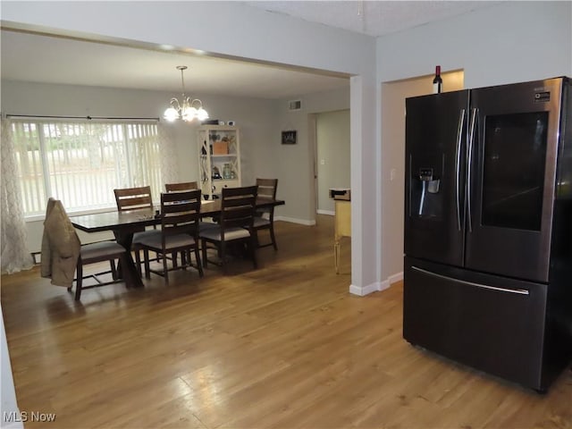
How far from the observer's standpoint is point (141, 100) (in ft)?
19.6

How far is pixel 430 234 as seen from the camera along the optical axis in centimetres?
255

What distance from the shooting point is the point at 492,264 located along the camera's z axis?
228 centimetres

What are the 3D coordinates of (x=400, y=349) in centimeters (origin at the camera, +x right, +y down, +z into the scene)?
(79, 92, 281)

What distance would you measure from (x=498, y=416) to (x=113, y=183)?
545 centimetres

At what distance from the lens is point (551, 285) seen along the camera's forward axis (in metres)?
2.12

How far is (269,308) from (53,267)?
6.86 feet

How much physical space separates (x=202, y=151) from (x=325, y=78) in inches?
94.2

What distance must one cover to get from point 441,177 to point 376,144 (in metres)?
1.34

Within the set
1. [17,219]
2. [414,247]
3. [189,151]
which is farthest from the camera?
[189,151]

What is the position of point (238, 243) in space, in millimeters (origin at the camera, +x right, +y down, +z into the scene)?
(-616, 374, 5277)

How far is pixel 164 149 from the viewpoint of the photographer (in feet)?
20.4

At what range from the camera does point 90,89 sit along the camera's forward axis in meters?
5.53

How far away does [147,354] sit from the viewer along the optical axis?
111 inches

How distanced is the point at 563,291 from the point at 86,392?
275cm

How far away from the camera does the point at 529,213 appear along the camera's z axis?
2.13 meters

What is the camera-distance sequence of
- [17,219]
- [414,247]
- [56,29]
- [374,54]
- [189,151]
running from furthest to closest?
[189,151] > [17,219] > [374,54] > [414,247] > [56,29]

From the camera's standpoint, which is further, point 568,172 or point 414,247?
point 414,247

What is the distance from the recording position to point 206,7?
8.24ft

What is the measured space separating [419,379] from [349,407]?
53 cm

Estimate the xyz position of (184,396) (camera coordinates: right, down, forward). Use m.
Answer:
(-0.58, 1.03, 2.32)

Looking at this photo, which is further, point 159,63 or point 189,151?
point 189,151

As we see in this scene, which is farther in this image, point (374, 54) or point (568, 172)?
point (374, 54)
